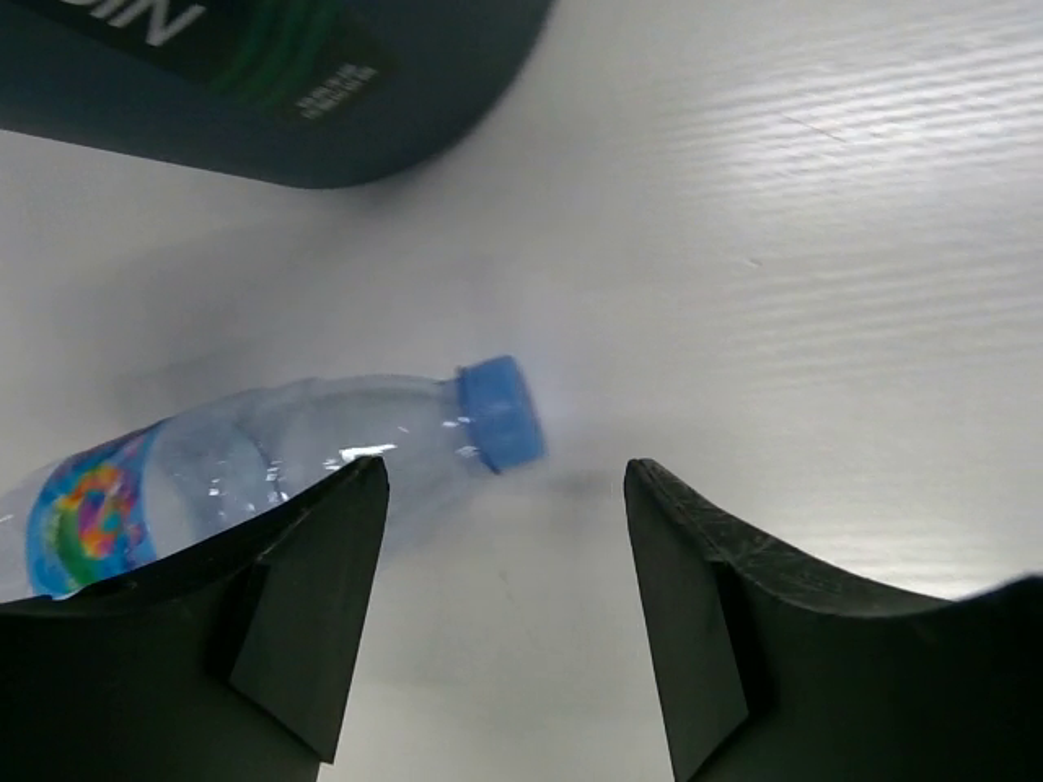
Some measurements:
Question: What would a ruler say the cap is, lengthwise in millimetres?
Answer: 31 mm

Question: Estimate the distance that separates the cap at (494, 398) and the bottle at (132, 500). Report lengths in millimetres.
Answer: 100 mm

Question: Determine the physical width of the cap. Report lengths in millimetres.
Answer: 19 mm

